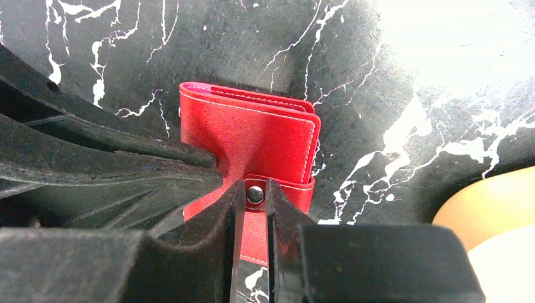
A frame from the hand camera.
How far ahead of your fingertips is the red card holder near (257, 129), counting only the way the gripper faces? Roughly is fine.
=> 2 centimetres.
